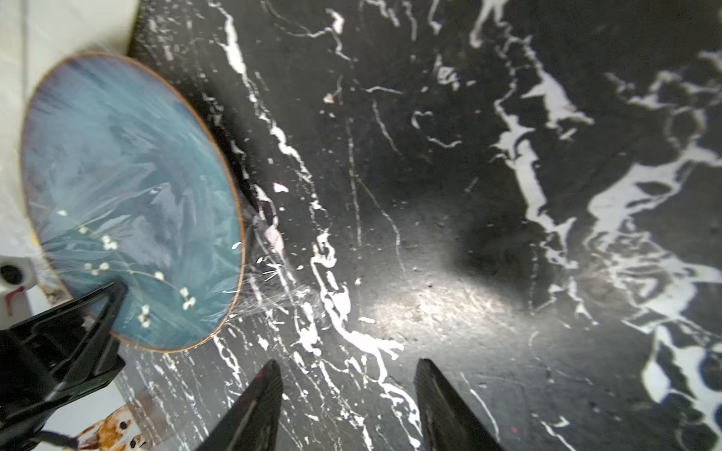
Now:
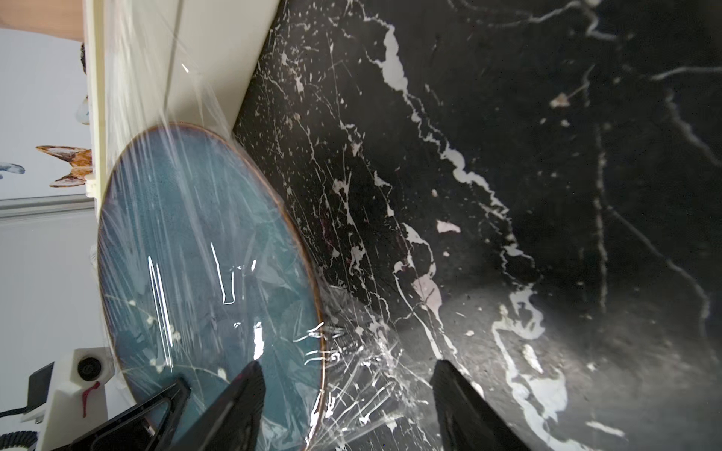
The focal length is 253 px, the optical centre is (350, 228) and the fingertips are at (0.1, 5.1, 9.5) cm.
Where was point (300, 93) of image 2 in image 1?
[170, 62]
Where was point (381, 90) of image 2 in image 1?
[228, 71]
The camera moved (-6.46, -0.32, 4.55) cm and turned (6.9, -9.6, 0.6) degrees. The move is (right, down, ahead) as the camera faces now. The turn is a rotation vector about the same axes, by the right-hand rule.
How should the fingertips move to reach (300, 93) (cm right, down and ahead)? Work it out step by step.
In image 1: (170, 62)
Lens distortion: small
Without the rotation = (170, 62) rotated by (-6.9, 9.6, -0.6) degrees = (235, 117)
Disparity in x = 235 - 300 = -65 px
Pixels from centre = 235 - 350 = -115 px
Depth = (focal length * move right - pixels from centre * move ahead) / disparity = (253 * (-6.46) - (-115) * 4.55) / (-65) = (-1634.38 - (-523.25)) / (-65) = -1111.13 / (-65) = 17.1 cm
Right of the camera ≈ -3.3 cm
Down from the camera ≈ -8.5 cm
Offset = (right, down, depth) - fingertips = (-3.3, -8.5, 17.1) - (0.1, 5.1, 9.5) = (-3.4, -13.6, 7.6) cm
Would the fingertips close on that exact spot? no
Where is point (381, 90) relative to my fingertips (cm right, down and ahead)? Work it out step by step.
In image 1: (228, 71)
Lens distortion: small
Without the rotation = (228, 71) rotated by (-6.9, 9.6, -0.6) degrees = (281, 119)
Disparity in x = 281 - 381 = -100 px
Pixels from centre = 281 - 350 = -69 px
Depth = (focal length * move right - pixels from centre * move ahead) / disparity = (253 * (-6.46) - (-69) * 4.55) / (-100) = (-1634.38 - (-313.95)) / (-100) = -1320.43 / (-100) = 13.2 cm
Right of the camera ≈ 1.6 cm
Down from the camera ≈ -6.7 cm
Offset = (right, down, depth) - fingertips = (1.6, -6.7, 13.2) - (0.1, 5.1, 9.5) = (1.5, -11.8, 3.7) cm
Would the fingertips close on that exact spot? no
